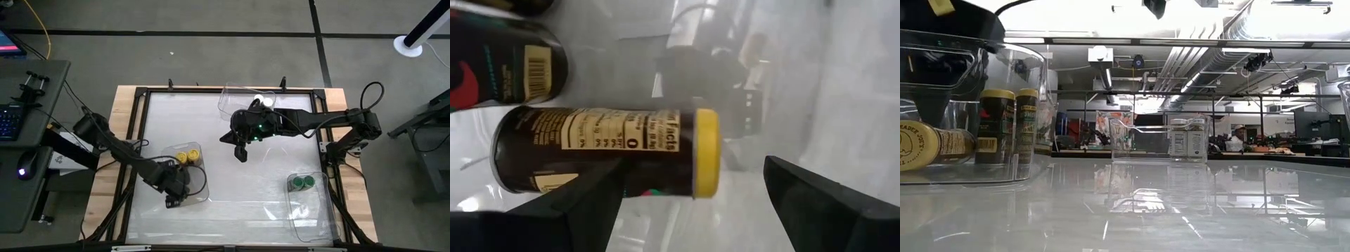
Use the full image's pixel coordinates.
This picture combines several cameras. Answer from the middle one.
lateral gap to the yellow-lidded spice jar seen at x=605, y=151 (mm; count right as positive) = -44
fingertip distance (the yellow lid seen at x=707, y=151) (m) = 0.009
